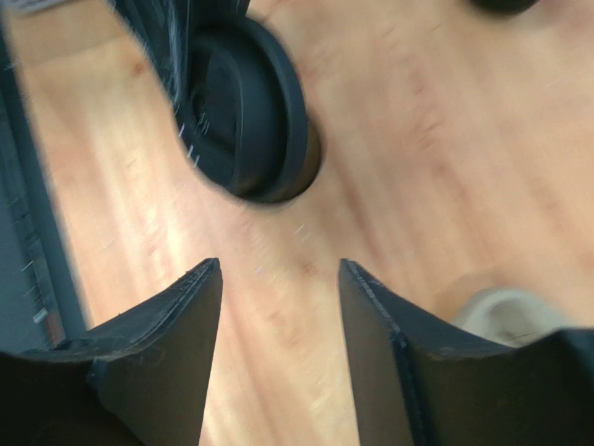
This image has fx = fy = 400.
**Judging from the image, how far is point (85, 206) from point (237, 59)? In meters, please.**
0.281 meters or so.

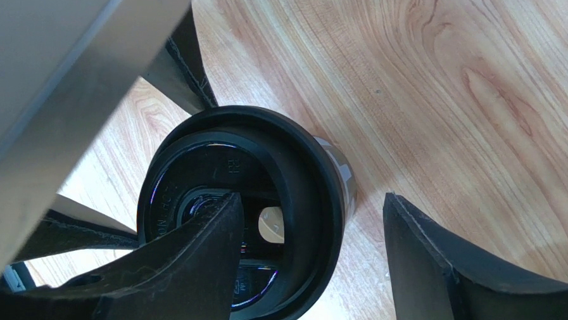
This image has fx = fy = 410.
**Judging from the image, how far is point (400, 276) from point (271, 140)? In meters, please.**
0.064 meters or so.

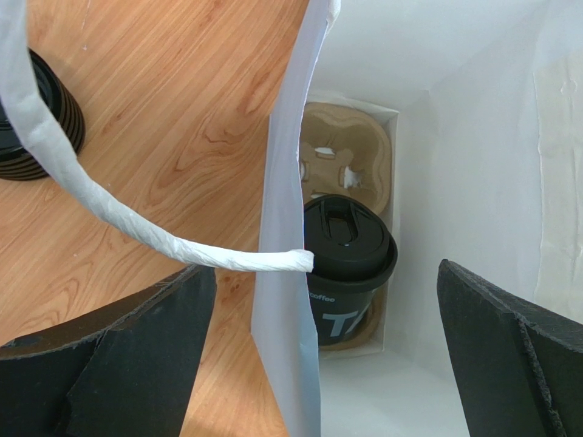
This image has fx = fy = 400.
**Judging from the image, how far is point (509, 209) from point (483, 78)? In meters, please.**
0.084 meters or so.

